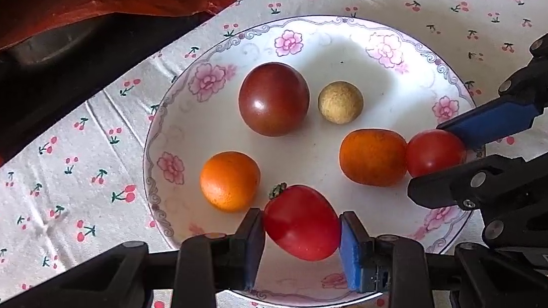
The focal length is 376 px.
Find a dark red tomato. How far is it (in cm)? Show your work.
Location: (274, 99)
Opposite edges: (262, 134), (285, 65)
Size in the image = √((285 - 262)² + (134 - 65)²) = 73 px
Physical size ≈ 4.1 cm
Distance = focal length · physical size / size in the image = 376 · 4.1 / 73 = 21.1 cm
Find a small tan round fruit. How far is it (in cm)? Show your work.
Location: (340, 103)
Opposite edges: (318, 102), (363, 102)
Size in the image = 363 - 318 = 45 px
Physical size ≈ 2.6 cm
Distance = focal length · physical size / size in the image = 376 · 2.6 / 45 = 21.7 cm
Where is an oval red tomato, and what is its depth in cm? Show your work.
Location: (299, 214)
Opposite edges: (276, 197), (333, 253)
Size in the image = √((333 - 276)² + (253 - 197)²) = 80 px
Physical size ≈ 3.3 cm
Distance = focal length · physical size / size in the image = 376 · 3.3 / 80 = 15.5 cm
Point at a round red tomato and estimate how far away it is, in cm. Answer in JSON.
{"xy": [434, 149], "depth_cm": 16.4}
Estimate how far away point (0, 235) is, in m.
0.20
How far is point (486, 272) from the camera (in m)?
0.09
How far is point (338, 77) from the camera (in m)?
0.24
